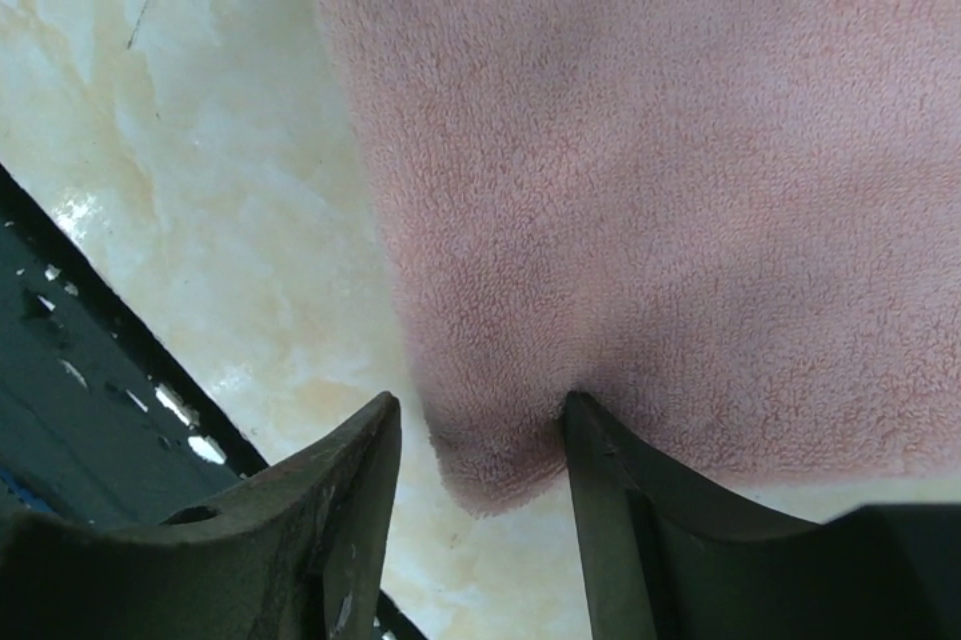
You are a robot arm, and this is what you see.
What forward advance puts the fingertips level with the salmon towel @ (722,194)? Measure in millimetres. Roughly is fine.

23 mm

Left or right: where is the salmon towel relative to the jaws?

right

